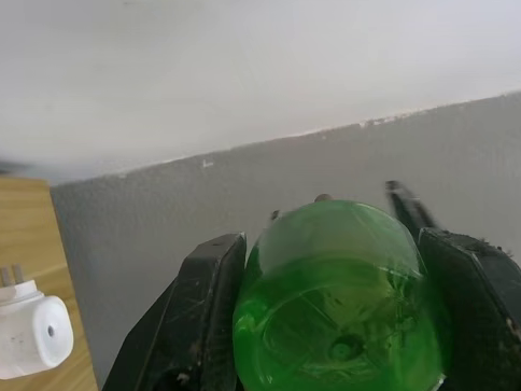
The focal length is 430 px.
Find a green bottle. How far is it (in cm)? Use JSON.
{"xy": [340, 343], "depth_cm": 7.4}
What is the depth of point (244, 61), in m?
0.307
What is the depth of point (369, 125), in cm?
61.1
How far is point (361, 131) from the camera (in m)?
0.613
